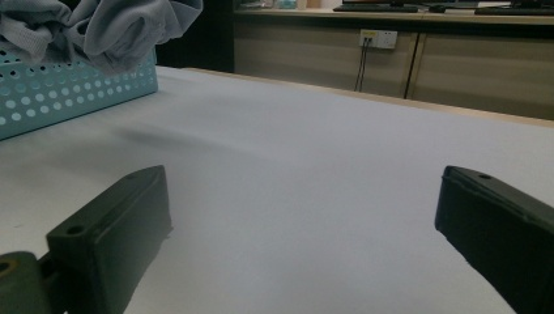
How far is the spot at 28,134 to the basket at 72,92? 2.9 inches
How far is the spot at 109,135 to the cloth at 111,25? 6.4 inches
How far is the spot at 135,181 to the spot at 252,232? 5.5 inches
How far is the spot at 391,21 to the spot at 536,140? 36.1 inches
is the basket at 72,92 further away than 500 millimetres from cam no
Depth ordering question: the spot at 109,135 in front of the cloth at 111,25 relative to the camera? no
